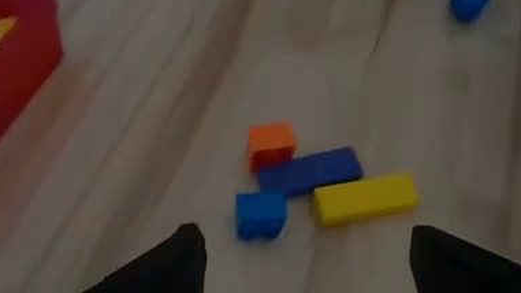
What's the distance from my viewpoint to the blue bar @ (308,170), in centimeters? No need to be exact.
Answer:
32 cm
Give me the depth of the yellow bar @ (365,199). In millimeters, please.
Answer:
318 mm
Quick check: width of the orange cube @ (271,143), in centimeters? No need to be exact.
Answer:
3 cm
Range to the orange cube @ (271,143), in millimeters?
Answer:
310 mm
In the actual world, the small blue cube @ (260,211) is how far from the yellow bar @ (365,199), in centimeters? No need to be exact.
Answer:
8 cm
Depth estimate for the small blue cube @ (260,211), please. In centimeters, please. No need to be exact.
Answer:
29 cm
